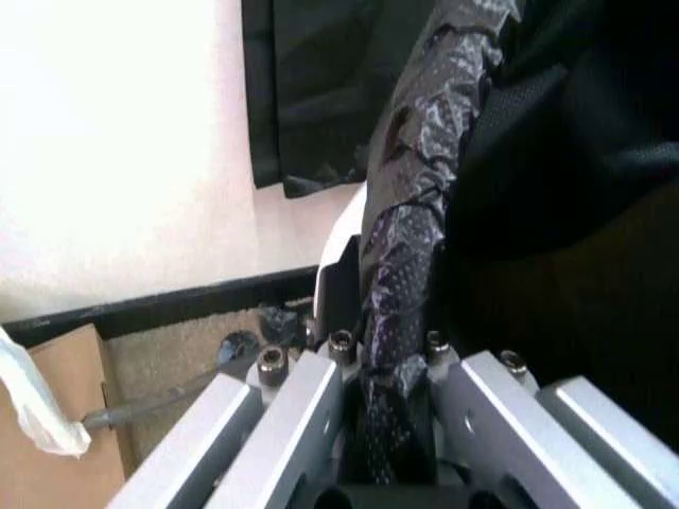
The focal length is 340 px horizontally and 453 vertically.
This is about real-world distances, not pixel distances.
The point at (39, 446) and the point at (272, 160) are 30.3 cm apart.
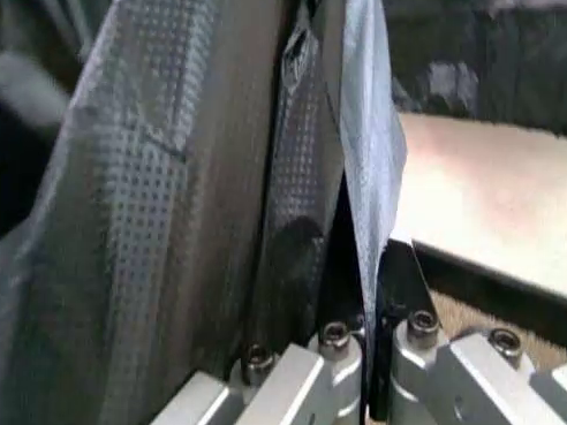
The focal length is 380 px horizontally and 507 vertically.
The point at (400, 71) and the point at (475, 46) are 7.4 cm apart.
